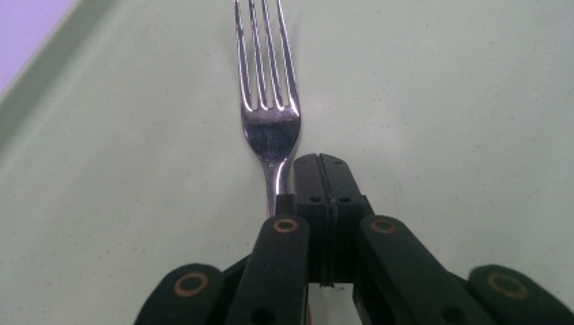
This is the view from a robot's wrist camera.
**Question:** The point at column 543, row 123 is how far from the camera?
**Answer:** 11.7 cm

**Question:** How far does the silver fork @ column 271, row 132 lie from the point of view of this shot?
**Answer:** 11.8 cm

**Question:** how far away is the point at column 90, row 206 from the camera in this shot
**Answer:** 11.5 cm

